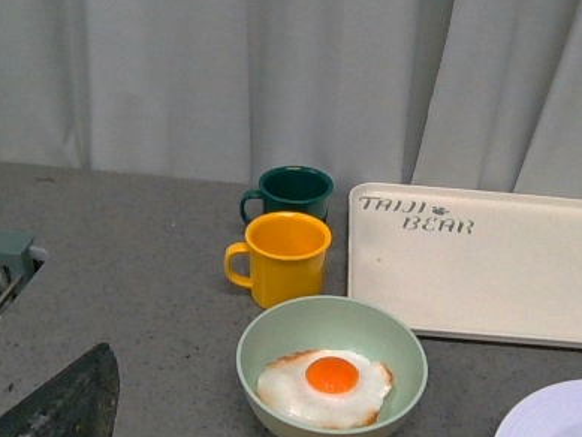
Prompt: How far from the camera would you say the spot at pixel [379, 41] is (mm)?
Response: 652

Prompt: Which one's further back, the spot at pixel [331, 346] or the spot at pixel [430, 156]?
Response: spot at pixel [430, 156]

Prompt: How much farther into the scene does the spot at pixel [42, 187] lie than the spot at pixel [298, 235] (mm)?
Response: 182

